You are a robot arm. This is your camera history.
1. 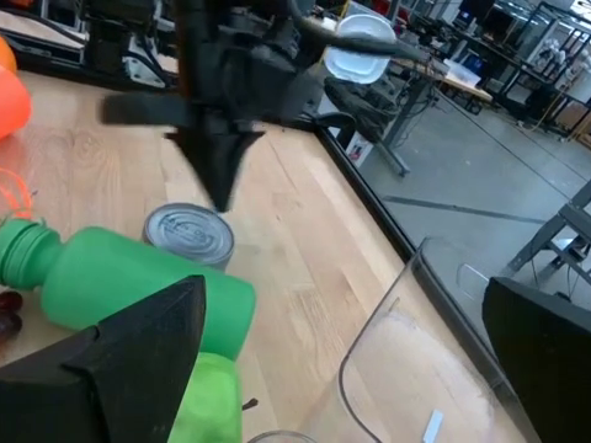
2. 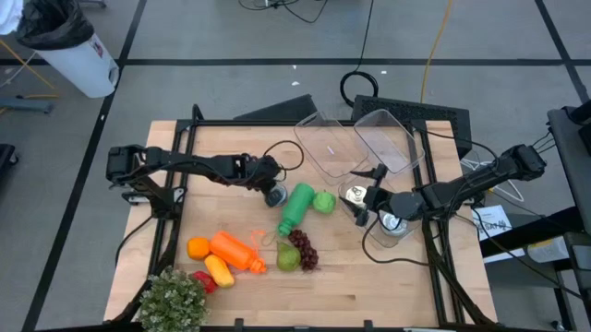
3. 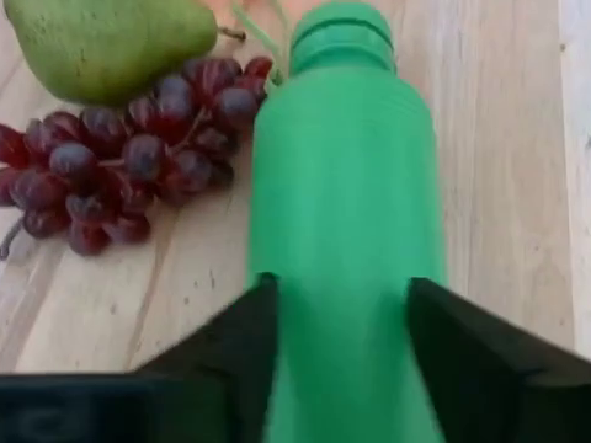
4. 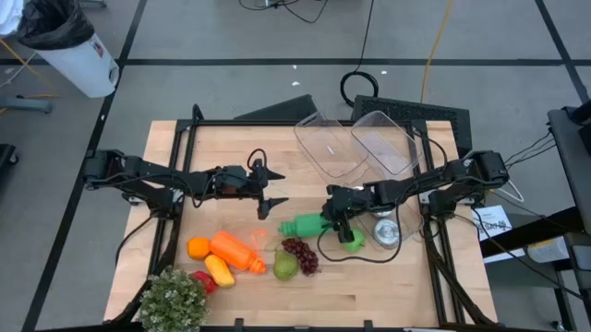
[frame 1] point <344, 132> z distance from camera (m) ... 0.8
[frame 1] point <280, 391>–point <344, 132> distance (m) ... 0.6
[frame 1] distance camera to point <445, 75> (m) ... 2.6
